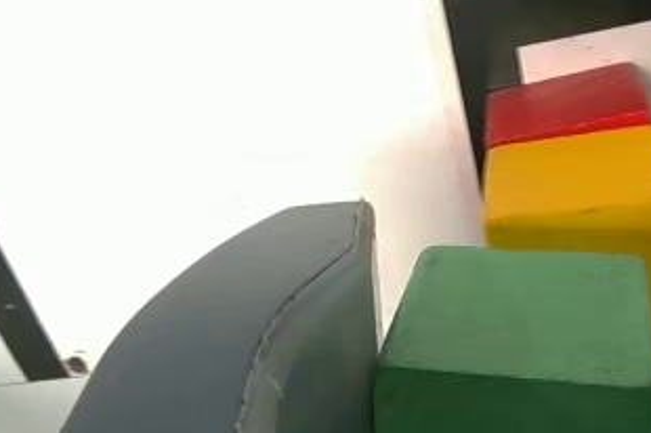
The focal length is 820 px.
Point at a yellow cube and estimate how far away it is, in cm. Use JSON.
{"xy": [582, 188], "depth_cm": 17.3}
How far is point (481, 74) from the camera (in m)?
0.232
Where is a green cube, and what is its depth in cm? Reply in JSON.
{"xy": [517, 387], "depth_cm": 11.2}
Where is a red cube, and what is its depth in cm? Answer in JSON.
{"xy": [570, 101], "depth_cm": 21.0}
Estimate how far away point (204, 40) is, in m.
0.239
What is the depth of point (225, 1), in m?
0.232
